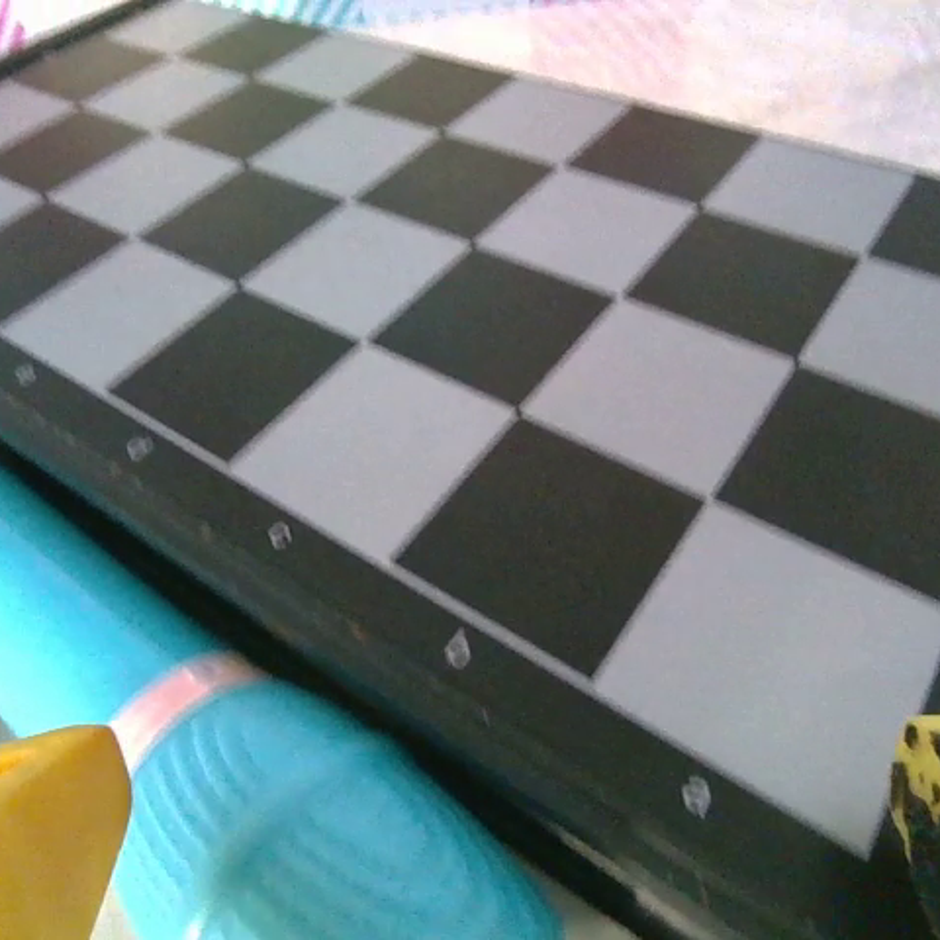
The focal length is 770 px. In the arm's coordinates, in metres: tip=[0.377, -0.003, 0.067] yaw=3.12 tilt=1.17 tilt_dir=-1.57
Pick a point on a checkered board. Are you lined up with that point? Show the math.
Checkered board: at (649, 439)
Going straight down, the gripper lands at: (512, 803)
Gap right in the picture: about 0.027 m
Gap up in the picture: about 0.063 m
Picture right, in the arm's axes = (cos(yaw), sin(yaw)) = (cos(3.12), sin(3.12)) = (-1.000, 0.022)
Picture up, in the arm's axes = (-sin(yaw), cos(yaw)) = (-0.022, -1.000)
Move = gap right * picture right + gap up * picture up = 0.027 * (-1.000, 0.022) + 0.063 * (-0.022, -1.000) = (-0.028, -0.062) m
Goal = tip + move = (0.377, -0.003) + (-0.028, -0.062) = (0.349, -0.065) m
Length of the move = sqrt((-0.028)^2 + (-0.062)^2) = 0.068 m
Lined up (within 0.02 m)? 0.068 >= 0.02, so no
